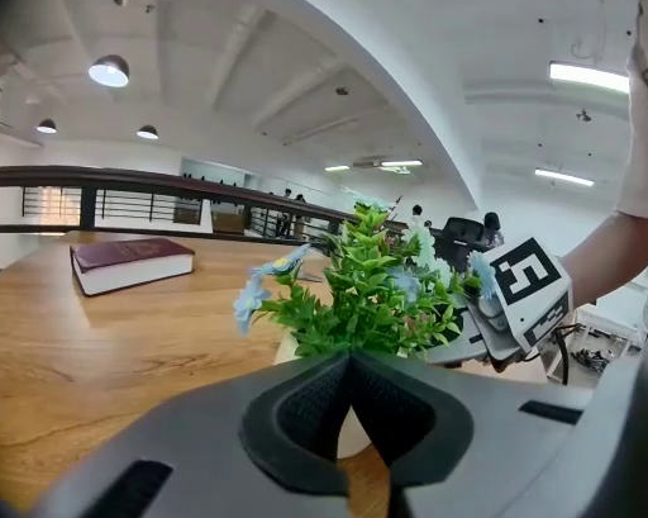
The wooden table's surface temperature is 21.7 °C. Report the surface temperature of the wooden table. 21.7 °C
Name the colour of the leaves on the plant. Green
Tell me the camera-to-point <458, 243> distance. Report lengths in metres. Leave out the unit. 1.117
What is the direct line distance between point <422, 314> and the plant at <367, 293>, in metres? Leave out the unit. 0.044
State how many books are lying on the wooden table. There is one book on the table.
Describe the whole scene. A gripper is positioned at a leafy artificial-looking plant with flowers on a wooden table, with a thick book lying to the left. An arm reaches in from the right beside a device bearing black and white square markers. Behind the table are a dark railing, a few people and a large white room with ceiling lights.
